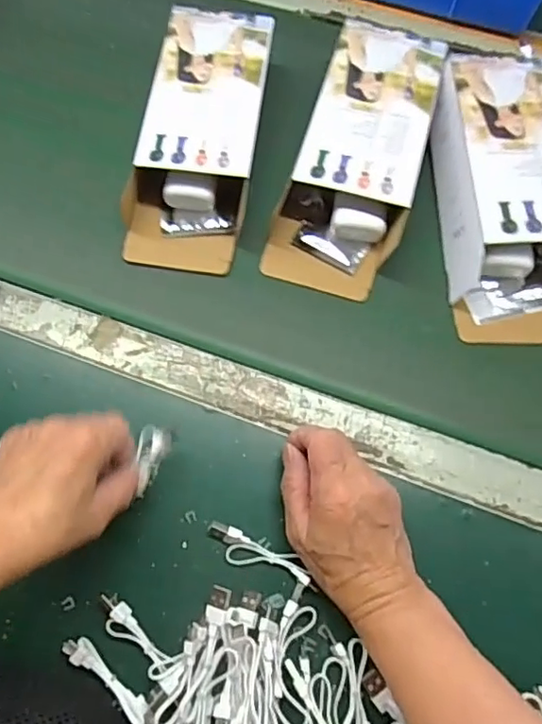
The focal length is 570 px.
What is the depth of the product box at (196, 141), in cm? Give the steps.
Endpoints: (215, 11), (172, 269)
Physical span ≈ 24.0 cm
Span in pixels = √((215 − 172)² + (269 − 11)²) = 262 px
Depth = focal length × physical span / span in pixels = 570 × 24.0 / 262 = 52.2 cm
